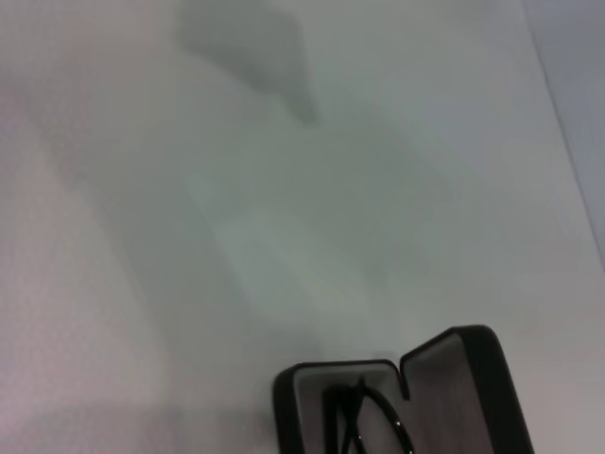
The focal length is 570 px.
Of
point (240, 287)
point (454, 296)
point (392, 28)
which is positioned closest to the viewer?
point (240, 287)

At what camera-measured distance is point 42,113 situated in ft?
0.751

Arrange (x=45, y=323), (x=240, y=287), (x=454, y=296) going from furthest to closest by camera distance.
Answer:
(x=454, y=296), (x=240, y=287), (x=45, y=323)

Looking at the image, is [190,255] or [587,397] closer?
[190,255]

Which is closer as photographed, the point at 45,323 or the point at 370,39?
the point at 45,323

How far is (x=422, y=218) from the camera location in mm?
347

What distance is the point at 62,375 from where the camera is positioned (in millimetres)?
196

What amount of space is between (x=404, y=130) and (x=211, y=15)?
141 millimetres

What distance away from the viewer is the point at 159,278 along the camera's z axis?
0.230 meters

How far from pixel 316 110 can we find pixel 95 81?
0.415 ft

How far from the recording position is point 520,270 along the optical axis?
387mm

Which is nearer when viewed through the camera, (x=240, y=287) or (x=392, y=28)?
(x=240, y=287)

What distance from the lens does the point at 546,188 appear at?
17.88 inches

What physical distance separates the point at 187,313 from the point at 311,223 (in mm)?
87

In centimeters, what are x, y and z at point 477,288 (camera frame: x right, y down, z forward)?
(10.3, 3.6, 35.1)

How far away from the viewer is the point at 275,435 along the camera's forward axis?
0.763 ft

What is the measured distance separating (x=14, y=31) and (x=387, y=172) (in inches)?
8.09

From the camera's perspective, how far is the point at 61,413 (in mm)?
190

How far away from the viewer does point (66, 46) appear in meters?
0.247

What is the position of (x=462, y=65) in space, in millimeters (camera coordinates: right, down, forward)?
(122, -130, 460)

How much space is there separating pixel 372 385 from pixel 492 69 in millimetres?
341

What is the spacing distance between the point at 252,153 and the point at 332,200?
0.051 meters

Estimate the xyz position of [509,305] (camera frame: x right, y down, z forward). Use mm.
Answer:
(127, 48, 364)
